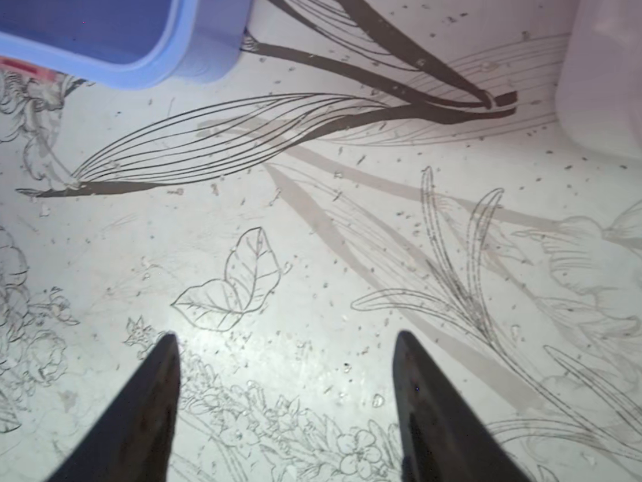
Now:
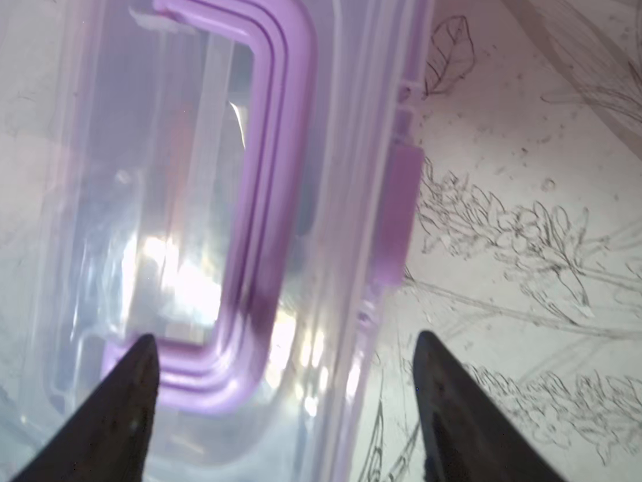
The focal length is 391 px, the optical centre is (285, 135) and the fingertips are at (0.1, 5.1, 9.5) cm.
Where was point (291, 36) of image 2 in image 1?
out of view
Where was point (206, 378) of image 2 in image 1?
out of view
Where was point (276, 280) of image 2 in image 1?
out of view
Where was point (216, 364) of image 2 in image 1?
out of view
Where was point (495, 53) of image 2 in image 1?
[297, 263]
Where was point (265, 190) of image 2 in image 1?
out of view
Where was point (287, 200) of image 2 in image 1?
out of view
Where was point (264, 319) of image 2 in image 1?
out of view
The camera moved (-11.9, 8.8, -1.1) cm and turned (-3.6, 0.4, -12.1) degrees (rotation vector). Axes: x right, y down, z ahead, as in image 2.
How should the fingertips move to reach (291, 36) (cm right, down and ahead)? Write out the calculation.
In image 1: out of view, so can't triangulate
Estimated depth ≈ 11.2 cm
Right of the camera ≈ 0.2 cm
Down from the camera ≈ -2.6 cm
From the fingertips = (right, down, depth) - fingertips = (0.2, -2.6, 11.2) - (0.1, 5.1, 9.5) = (0.1, -7.7, 1.7) cm
Between the fingers? no
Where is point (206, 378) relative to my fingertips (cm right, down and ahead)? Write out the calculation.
In image 1: out of view, so can't triangulate
Estimated depth ≈ 11.7 cm
Right of the camera ≈ -2.4 cm
Down from the camera ≈ 6.8 cm
From the fingertips = (right, down, depth) - fingertips = (-2.4, 6.8, 11.7) - (0.1, 5.1, 9.5) = (-2.5, 1.7, 2.2) cm
Between the fingers? no
